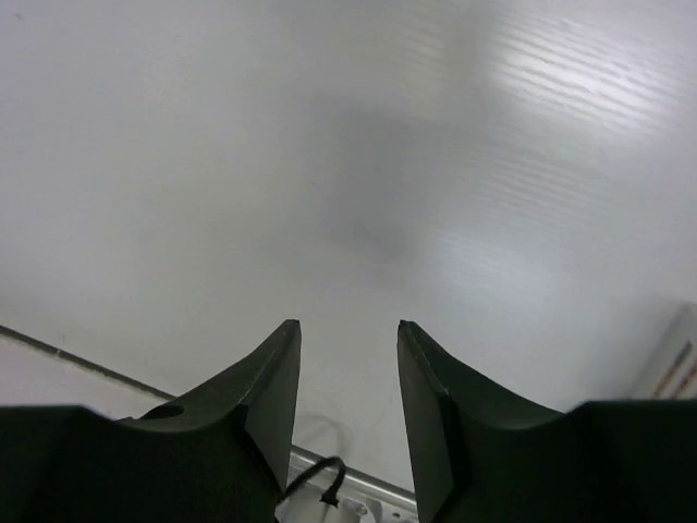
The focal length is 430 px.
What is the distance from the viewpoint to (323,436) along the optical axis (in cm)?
36.5

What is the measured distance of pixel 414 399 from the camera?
0.11 metres

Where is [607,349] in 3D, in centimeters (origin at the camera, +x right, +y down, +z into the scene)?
(15.9, 5.2, 26.9)

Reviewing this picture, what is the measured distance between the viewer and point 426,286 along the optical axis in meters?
0.28

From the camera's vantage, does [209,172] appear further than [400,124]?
Yes

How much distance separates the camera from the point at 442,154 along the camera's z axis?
0.24 metres

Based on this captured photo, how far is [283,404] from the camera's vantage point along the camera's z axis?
10.8cm

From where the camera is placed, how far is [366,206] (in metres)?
0.26

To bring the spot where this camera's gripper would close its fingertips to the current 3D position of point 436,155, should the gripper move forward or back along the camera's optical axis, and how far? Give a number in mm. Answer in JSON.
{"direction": "forward", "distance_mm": 91}

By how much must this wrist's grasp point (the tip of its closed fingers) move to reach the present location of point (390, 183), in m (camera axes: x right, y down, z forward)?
(0.023, -0.071, 0.104)

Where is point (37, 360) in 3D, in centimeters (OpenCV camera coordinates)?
(-30.0, 8.8, 39.8)

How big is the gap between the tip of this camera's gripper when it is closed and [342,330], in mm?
163

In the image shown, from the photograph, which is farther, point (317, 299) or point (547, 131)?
point (317, 299)

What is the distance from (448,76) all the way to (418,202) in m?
0.07

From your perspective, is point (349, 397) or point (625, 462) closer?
point (625, 462)

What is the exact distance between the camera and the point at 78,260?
337mm

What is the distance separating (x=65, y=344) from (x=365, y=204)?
1.045ft

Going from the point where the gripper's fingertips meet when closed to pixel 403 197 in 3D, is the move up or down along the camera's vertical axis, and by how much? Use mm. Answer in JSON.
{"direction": "up", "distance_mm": 63}

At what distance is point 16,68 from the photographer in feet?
0.90

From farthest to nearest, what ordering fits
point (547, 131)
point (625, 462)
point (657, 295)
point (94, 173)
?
1. point (94, 173)
2. point (657, 295)
3. point (547, 131)
4. point (625, 462)

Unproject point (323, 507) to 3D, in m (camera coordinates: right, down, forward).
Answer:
(-0.027, 0.201, 0.355)

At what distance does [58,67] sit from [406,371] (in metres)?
0.29

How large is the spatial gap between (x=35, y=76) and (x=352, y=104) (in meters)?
0.21

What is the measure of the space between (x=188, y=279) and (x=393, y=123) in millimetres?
190

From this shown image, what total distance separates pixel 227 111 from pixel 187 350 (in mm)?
200

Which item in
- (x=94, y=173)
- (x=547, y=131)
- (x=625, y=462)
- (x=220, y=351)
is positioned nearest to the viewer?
(x=625, y=462)

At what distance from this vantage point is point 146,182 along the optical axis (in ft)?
0.95
